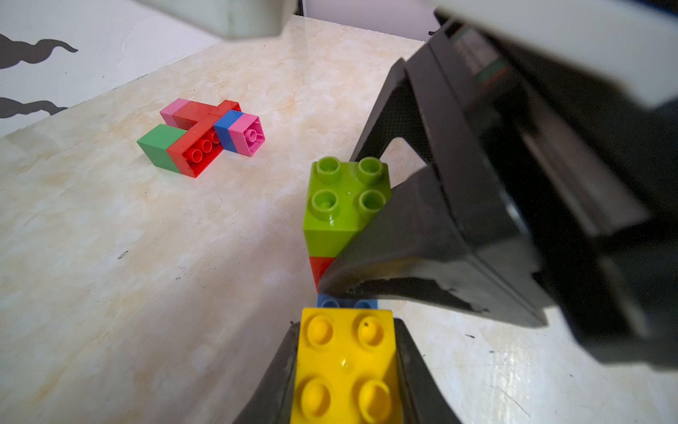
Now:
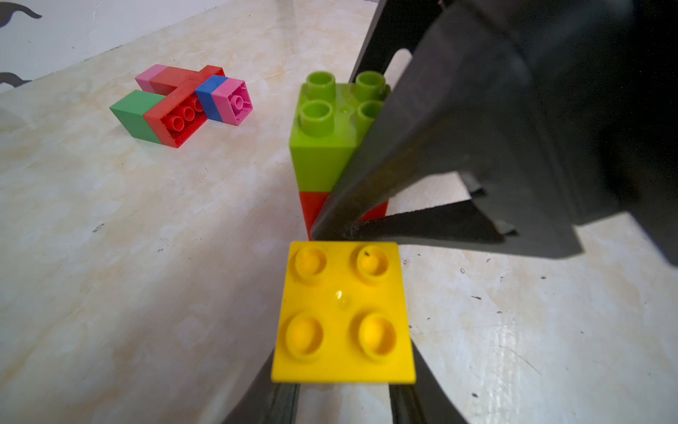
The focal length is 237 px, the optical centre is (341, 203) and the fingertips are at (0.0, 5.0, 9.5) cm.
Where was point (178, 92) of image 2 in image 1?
[198, 127]
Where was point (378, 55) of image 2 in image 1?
[378, 138]
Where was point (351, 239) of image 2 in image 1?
[354, 296]
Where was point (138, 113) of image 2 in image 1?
[162, 147]
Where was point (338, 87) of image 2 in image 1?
[343, 169]
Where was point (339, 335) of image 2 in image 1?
[343, 399]
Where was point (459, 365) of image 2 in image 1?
[452, 403]
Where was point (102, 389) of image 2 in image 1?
[124, 410]
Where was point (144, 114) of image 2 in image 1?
[168, 148]
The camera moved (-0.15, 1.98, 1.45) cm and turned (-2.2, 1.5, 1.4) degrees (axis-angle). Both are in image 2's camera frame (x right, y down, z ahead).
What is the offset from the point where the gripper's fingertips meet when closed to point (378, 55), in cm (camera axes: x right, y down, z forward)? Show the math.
Same point in image 1: (378, 138)
Lens distortion: small
Without the rotation = (378, 138) rotated by (2.2, -1.5, -1.4) degrees = (370, 128)
Shift in y = 128 - 55 = 73 px
Pixels from centre = 128 - 203 = -75 px
Depth = (focal length × move down - pixels from centre × move ahead) / shift = (237 × 1.98 - (-75) × 1.45) / 73 = (469.26 - (-108.75)) / 73 = 578.01 / 73 = 7.9 cm
Right of the camera ≈ 1.2 cm
Down from the camera ≈ -4.6 cm
Offset = (right, down, depth) - fingertips = (1.2, -4.6, 7.9) - (0.0, 5.0, 9.5) = (1.2, -9.6, -1.6) cm
Between the fingers? no
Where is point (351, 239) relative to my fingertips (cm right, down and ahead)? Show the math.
Same point in image 1: (354, 296)
Lens distortion: small, but non-square pixels can throw off triangulation
Depth by eye ≈ 8.6 cm
Right of the camera = (x - centre x) × depth / focal length = (351 - 341) × 8.6 / 237 = 0.4 cm
Down from the camera = (y - centre y) × depth / focal length = (239 - 203) × 8.6 / 237 = 1.3 cm
Offset = (right, down, depth) - fingertips = (0.4, 1.3, 8.6) - (0.0, 5.0, 9.5) = (0.4, -3.7, -0.9) cm
Between the fingers? no
